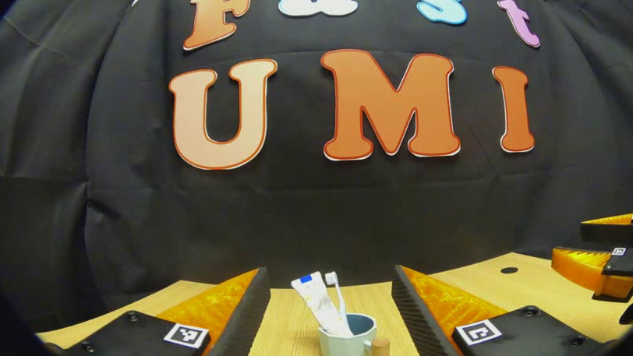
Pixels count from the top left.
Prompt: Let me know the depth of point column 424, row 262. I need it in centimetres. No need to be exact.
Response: 63 cm

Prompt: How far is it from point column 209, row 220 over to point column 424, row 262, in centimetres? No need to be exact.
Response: 62 cm

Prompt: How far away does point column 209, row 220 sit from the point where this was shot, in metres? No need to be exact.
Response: 0.63 m

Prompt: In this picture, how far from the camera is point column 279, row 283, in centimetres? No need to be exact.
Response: 64 cm

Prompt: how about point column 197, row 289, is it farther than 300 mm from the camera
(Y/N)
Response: Y

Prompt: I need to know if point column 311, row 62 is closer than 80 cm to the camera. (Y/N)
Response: Y

